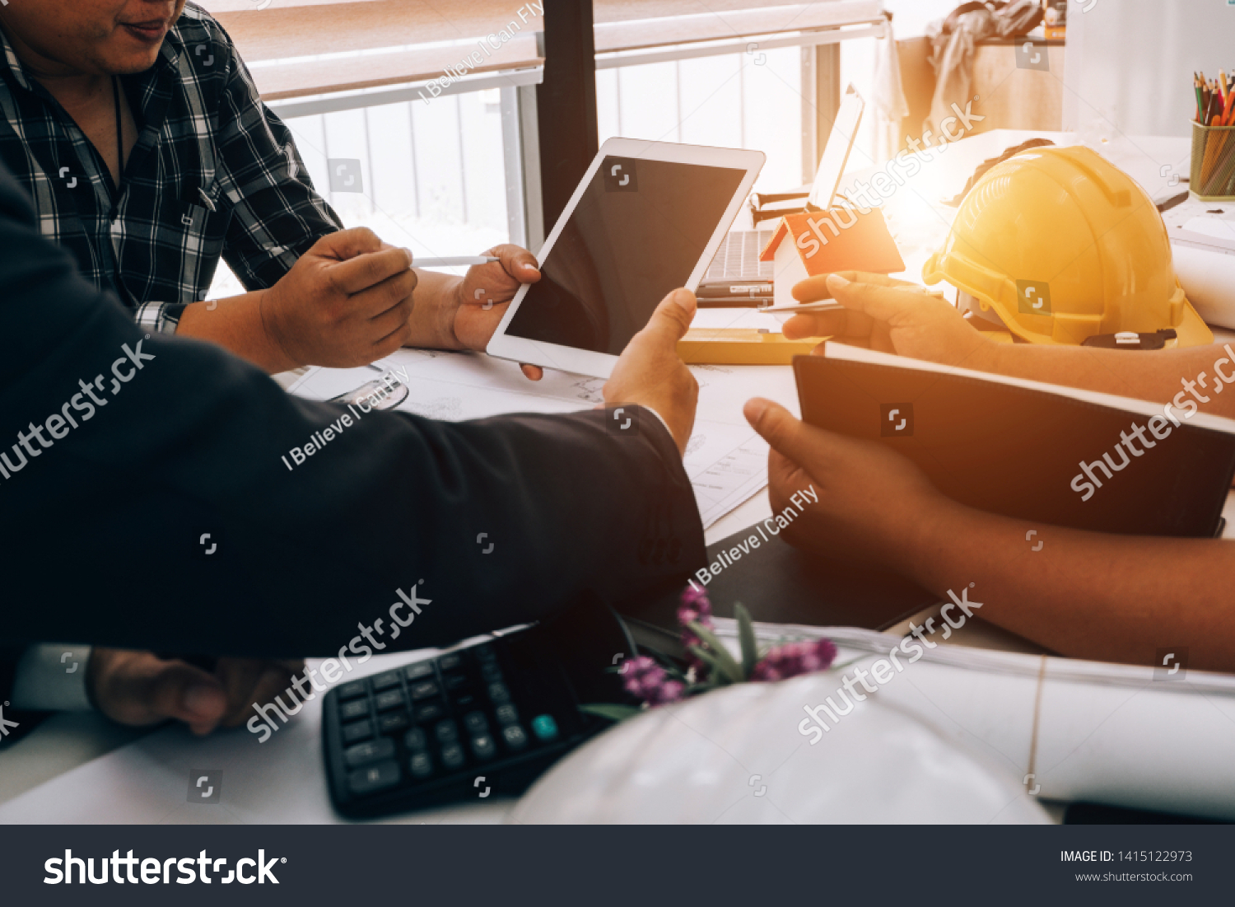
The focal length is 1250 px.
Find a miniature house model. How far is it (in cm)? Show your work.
Pixel: (827, 247)
Edge pixels: (760, 259), (891, 236)
Size in pixels = √((891 - 760)² + (259 - 236)²) = 133 px
Physical size ≈ 14.1 cm
Distance = focal length · physical size / size in pixels = 1250 · 14.1 / 133 = 132.5 cm
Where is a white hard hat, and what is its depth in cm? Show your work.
Pixel: (773, 769)
Edge pixels: (551, 769), (1018, 780)
Size in pixels = √((1018 - 551)² + (780 - 769)²) = 467 px
Physical size ≈ 20.9 cm
Distance = focal length · physical size / size in pixels = 1250 · 20.9 / 467 = 55.9 cm
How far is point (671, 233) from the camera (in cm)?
112.9
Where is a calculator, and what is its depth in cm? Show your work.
Pixel: (471, 714)
Edge pixels: (328, 776), (634, 647)
Size in pixels = √((634 - 328)² + (776 - 647)²) = 332 px
Physical size ≈ 18.5 cm
Distance = focal length · physical size / size in pixels = 1250 · 18.5 / 332 = 69.7 cm
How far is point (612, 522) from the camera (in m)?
0.776
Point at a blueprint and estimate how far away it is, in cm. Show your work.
Pixel: (506, 390)
Edge pixels: (306, 372), (766, 446)
Size in pixels = √((766 - 306)² + (446 - 372)²) = 466 px
Physical size ≈ 42.1 cm
Distance = focal length · physical size / size in pixels = 1250 · 42.1 / 466 = 112.9 cm
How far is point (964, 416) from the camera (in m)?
0.777
